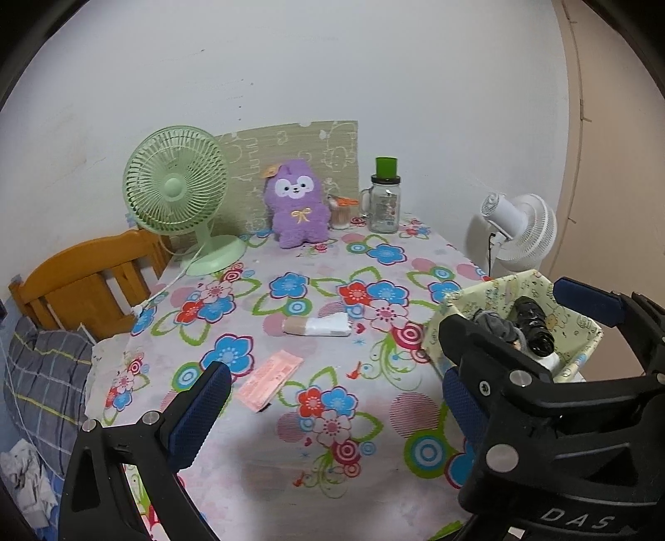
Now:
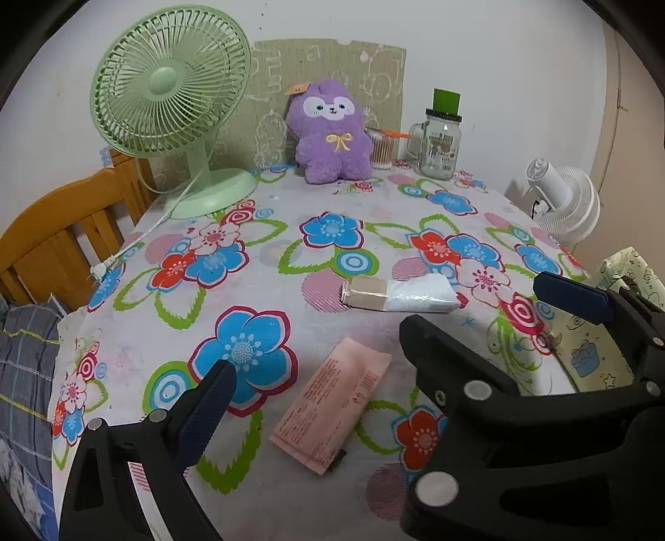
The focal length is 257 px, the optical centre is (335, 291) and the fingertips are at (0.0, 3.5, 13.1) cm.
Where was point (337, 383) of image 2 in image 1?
[270, 370]
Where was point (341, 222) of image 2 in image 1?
[296, 280]
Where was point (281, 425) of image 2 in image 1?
[240, 388]
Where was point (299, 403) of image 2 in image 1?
[251, 379]
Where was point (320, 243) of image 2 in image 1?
[279, 295]
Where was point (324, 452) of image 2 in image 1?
[259, 402]
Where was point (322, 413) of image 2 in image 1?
[260, 384]
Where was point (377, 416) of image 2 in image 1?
[289, 388]
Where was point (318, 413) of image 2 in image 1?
[258, 383]
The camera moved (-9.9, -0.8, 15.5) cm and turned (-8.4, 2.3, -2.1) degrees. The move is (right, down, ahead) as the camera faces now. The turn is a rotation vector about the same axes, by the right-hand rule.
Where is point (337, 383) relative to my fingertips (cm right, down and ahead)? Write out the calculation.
Same point in image 1: (270, 370)
Lens distortion: too large to triangulate
Estimated depth ≈ 15.7 cm
Right of the camera ≈ 0.1 cm
Down from the camera ≈ 5.9 cm
Offset = (right, down, depth) − fingertips = (0.1, 5.9, 15.7) − (0.0, 3.5, 13.1) = (0.1, 2.4, 2.6) cm
Would closing now pinch that exact spot? no
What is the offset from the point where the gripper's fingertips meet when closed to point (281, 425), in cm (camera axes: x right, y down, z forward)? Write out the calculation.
Same point in image 1: (240, 388)
Lens distortion: noticeable, but triangulation still works here
Without the rotation = (240, 388) rotated by (8.4, -2.3, 2.1) degrees = (230, 345)
Disparity in y = 345 − 425 = -80 px
Pixels from centre = 345 − 291 = 54 px
Depth = (focal length × move down − pixels from centre × move ahead) ÷ disparity = (257 × (-0.8) − 54 × 15.5) ÷ (-80) = (-205.6 − 837) ÷ (-80) = -1042.6 ÷ (-80) = 13.0 cm
Right of the camera ≈ -3.1 cm
Down from the camera ≈ 7.6 cm
Offset = (right, down, depth) − fingertips = (-3.1, 7.6, 13.0) − (0.0, 3.5, 13.1) = (-3.1, 4.1, -0.1) cm
Would closing now pinch that exact spot? no
